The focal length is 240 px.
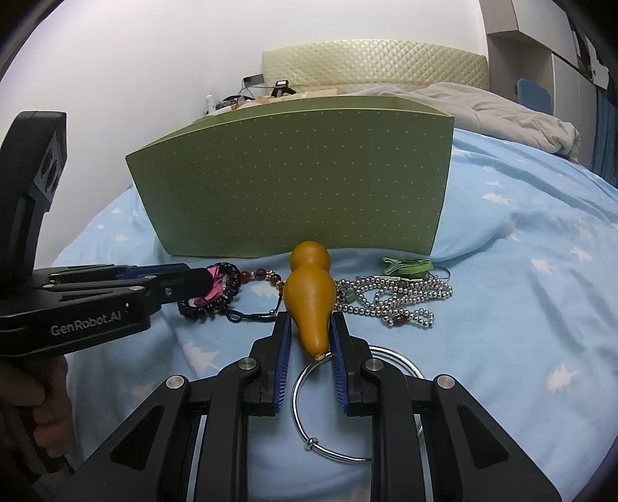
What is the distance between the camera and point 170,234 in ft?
0.610

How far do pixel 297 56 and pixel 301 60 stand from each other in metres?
0.045

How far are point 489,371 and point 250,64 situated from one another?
209.8cm

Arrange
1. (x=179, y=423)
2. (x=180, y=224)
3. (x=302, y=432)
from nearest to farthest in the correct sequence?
1. (x=179, y=423)
2. (x=302, y=432)
3. (x=180, y=224)

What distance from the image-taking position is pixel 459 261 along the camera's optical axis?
15.2 centimetres

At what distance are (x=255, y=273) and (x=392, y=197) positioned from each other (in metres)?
0.107

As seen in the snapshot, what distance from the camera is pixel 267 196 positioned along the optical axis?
15.0 cm

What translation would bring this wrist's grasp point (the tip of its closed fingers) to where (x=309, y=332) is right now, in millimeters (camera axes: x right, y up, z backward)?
(0, 4, 29)

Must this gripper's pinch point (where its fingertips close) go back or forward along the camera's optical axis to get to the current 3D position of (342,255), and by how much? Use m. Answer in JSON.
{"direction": "forward", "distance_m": 0.034}

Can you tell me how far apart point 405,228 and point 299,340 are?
9.6 cm

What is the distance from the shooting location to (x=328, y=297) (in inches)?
4.56

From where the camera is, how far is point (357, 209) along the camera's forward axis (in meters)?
0.144

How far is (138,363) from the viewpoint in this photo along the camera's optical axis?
0.376 feet

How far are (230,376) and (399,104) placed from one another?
0.931 ft

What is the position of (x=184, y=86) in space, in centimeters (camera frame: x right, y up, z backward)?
(-82.5, 114.9, -112.6)

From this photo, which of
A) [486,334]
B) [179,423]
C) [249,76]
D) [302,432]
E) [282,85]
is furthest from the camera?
[249,76]

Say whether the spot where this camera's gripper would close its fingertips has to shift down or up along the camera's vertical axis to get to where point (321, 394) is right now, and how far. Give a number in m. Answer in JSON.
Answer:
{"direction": "down", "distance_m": 0.028}

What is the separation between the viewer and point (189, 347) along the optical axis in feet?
0.403

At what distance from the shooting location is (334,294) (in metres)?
0.122

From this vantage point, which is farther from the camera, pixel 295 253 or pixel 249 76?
pixel 249 76

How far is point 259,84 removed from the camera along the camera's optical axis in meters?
1.479

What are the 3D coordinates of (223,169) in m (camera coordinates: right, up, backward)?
(-0.055, 0.058, -0.141)

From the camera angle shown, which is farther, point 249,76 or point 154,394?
point 249,76

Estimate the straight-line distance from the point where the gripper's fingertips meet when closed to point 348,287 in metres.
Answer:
0.037

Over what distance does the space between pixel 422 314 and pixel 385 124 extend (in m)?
0.109

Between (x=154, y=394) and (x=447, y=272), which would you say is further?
(x=447, y=272)

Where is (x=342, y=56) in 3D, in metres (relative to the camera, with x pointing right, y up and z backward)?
(0.247, 1.403, -1.200)
